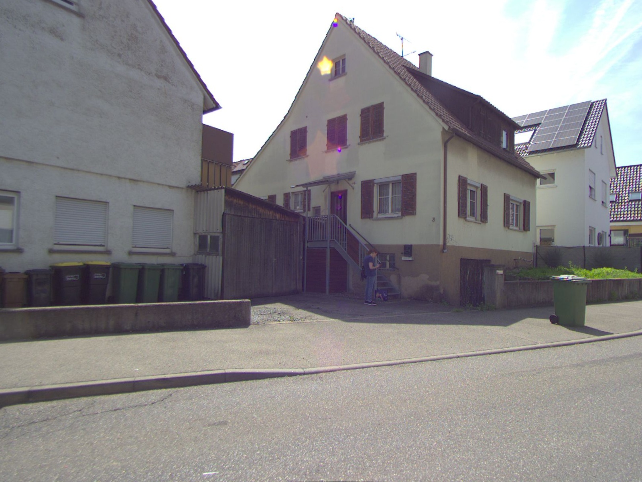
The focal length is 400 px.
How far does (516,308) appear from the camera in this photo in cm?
1039

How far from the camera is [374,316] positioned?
9186 mm

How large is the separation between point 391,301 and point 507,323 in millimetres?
4140

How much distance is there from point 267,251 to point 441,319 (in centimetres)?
666

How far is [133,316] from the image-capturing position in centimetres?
700

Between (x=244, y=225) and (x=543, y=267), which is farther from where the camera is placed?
(x=543, y=267)

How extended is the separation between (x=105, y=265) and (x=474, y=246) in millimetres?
11552

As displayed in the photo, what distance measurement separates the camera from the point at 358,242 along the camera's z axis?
12.9m

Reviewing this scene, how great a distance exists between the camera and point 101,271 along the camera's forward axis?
1011 centimetres

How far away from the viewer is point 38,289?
30.3ft

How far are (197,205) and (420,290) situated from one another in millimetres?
7584

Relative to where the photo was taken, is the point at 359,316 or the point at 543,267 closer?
the point at 359,316

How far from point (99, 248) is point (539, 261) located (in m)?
18.1

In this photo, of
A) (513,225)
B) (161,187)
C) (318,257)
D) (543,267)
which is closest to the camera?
(161,187)

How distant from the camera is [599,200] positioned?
24106 mm

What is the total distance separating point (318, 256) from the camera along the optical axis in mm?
14209

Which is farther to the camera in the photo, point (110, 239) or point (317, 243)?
point (317, 243)

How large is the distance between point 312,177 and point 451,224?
6103 mm

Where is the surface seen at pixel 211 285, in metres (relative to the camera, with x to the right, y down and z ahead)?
(-3.32, 1.31, 12.14)

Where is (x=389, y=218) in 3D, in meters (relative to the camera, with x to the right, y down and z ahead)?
(2.34, -0.74, 13.39)

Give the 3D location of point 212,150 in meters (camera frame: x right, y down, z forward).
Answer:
(-3.68, -2.96, 13.64)

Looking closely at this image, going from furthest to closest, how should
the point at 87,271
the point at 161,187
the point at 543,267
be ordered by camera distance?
the point at 543,267
the point at 161,187
the point at 87,271

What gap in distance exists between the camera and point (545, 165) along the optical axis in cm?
2068
